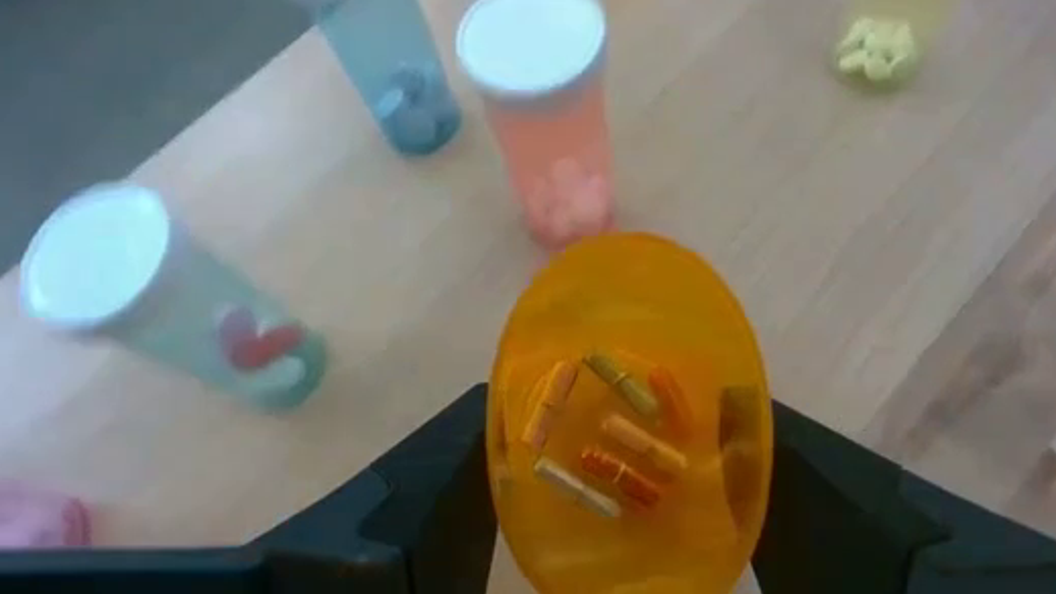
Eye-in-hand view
A crop window is centered on the pink bottle seen at (534, 29). To re-center it on the cap seen at (98, 245), which way should it slide, right or left?
=> Left.
If the photo were rotated a quarter turn clockwise, would the cap seen at (98, 245) end up nearer the top or bottom?
=> Top.
